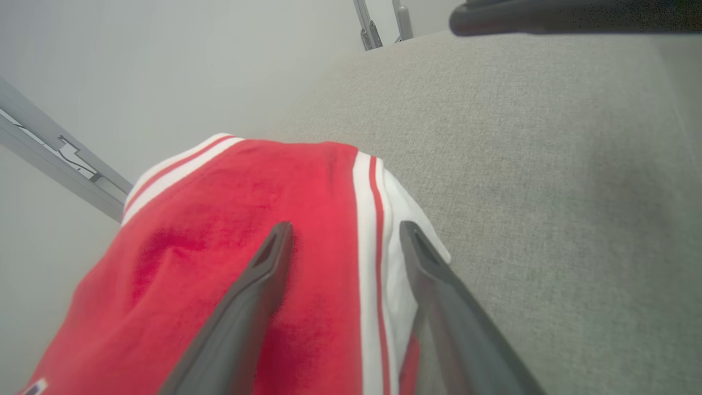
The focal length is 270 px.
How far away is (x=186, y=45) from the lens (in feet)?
1.593

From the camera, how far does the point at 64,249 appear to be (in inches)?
17.32

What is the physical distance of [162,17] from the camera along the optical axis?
1.452 feet

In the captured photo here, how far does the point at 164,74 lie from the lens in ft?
1.592

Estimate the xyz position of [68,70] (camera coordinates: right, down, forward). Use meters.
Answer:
(-0.456, -0.227, 0.404)

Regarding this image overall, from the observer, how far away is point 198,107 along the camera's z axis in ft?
1.758

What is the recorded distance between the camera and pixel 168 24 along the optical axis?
0.454m

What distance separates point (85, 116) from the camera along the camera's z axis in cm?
42.6

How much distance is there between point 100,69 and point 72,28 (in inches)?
2.59

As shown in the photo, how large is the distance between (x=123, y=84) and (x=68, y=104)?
0.088 m

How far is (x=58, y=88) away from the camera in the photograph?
1.318ft

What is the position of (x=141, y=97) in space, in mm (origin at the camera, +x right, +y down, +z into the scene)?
(-382, -206, 474)

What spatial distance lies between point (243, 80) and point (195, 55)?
94mm

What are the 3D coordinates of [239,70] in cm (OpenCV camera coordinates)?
(-23.0, -28.9, 54.7)

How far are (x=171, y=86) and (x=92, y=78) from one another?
0.118 metres

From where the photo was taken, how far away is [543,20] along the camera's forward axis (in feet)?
0.335

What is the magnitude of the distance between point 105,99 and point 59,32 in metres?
0.111

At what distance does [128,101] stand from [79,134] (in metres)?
0.096
